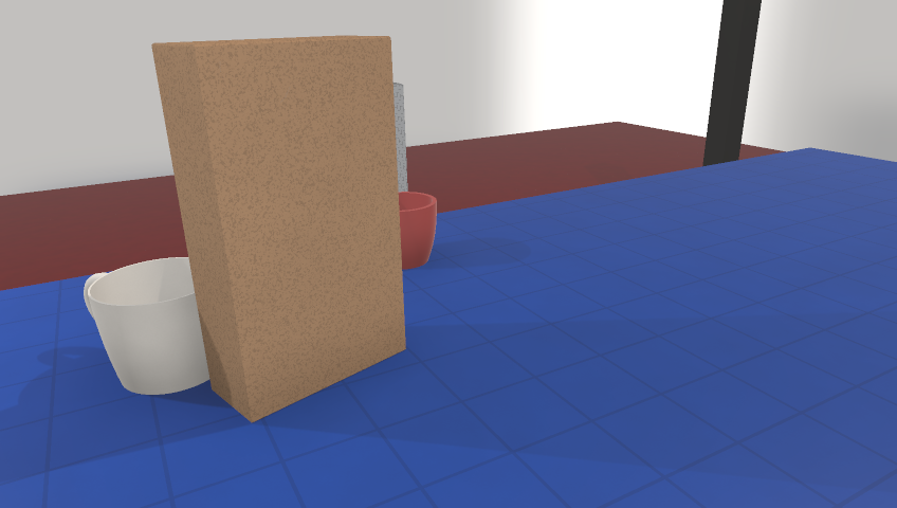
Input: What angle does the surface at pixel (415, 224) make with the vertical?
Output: 3°
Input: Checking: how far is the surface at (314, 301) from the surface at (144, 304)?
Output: 87 millimetres
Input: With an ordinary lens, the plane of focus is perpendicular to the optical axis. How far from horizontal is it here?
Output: 69°
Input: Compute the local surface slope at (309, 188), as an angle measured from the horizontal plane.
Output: 90°
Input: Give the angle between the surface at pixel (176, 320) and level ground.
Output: 87°
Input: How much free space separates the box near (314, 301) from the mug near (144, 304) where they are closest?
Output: 6 millimetres
